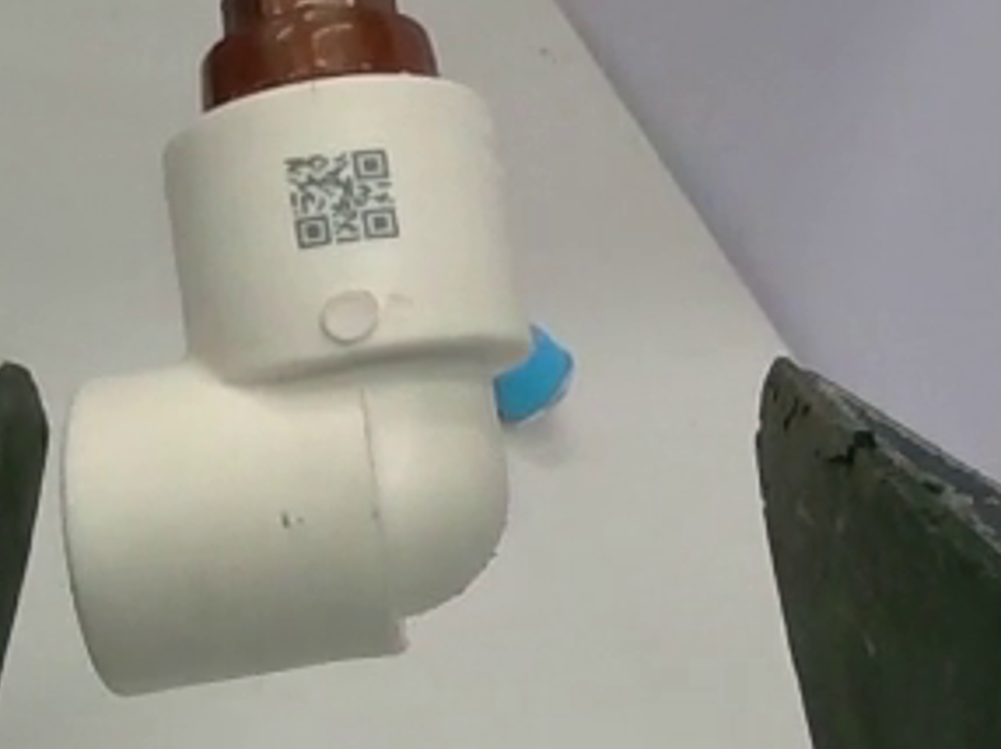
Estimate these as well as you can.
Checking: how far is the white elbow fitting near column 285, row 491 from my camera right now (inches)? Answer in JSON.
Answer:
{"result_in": 5.3}
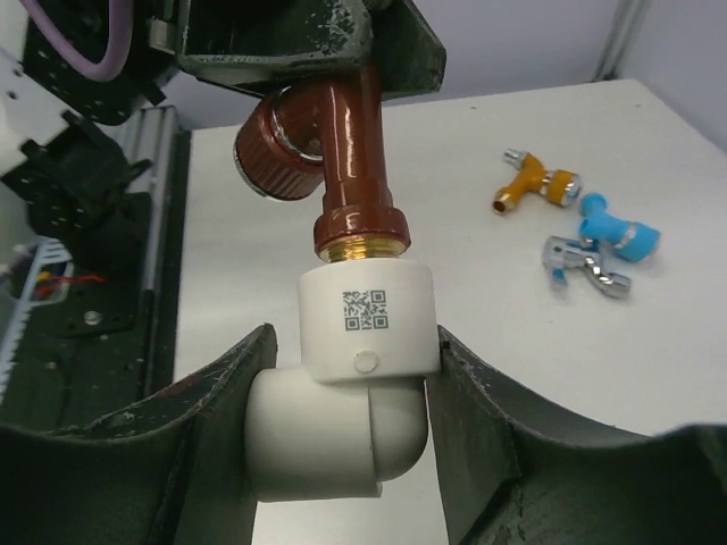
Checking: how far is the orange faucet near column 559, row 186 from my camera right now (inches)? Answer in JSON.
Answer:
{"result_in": 19.8}
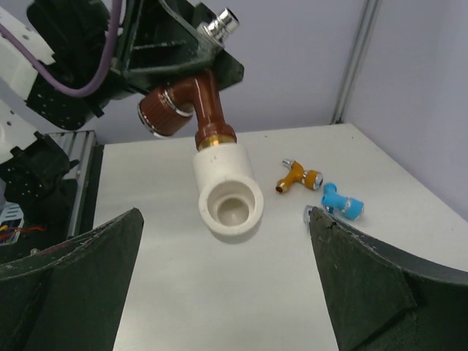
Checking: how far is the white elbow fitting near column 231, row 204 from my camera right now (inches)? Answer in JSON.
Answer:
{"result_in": 6.3}
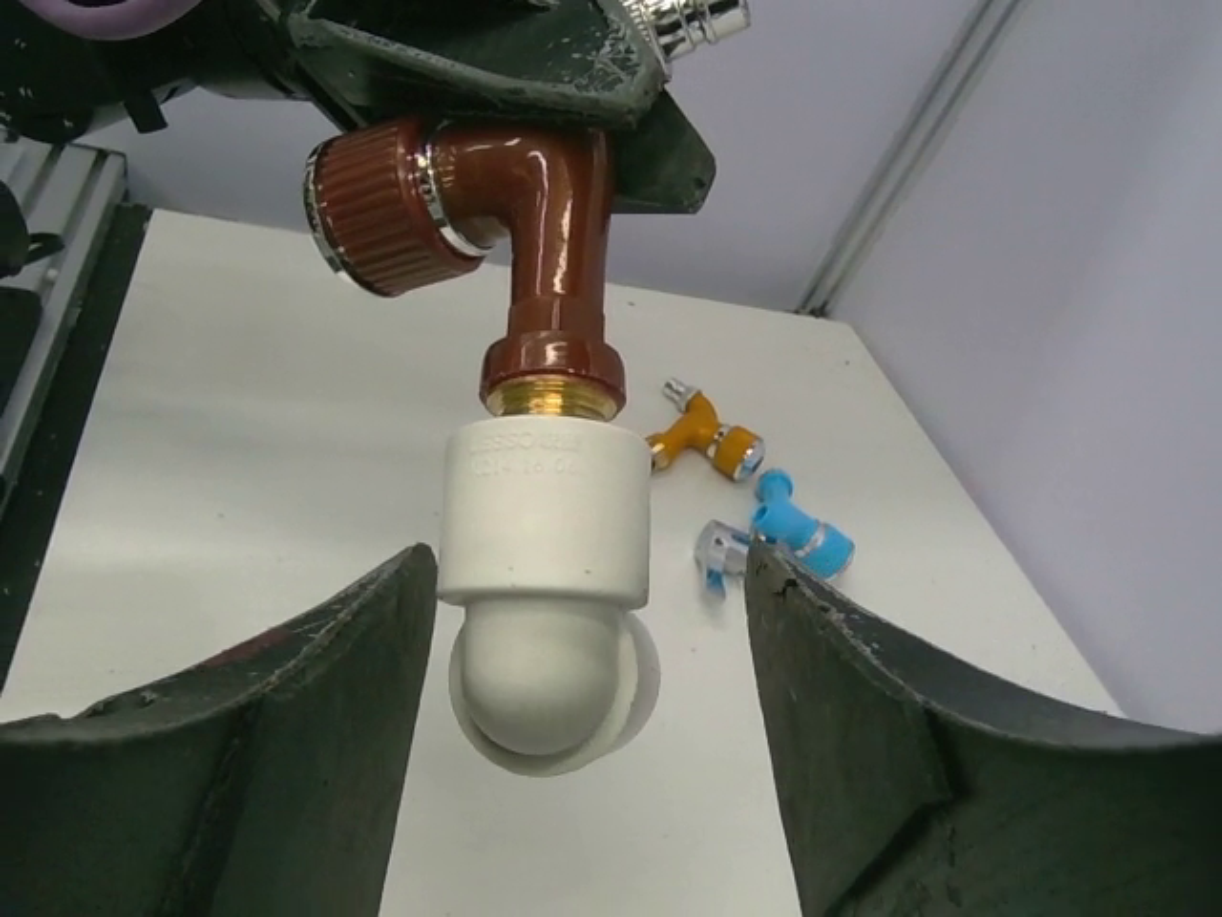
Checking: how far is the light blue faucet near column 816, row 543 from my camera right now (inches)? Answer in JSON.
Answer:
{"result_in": 20.6}
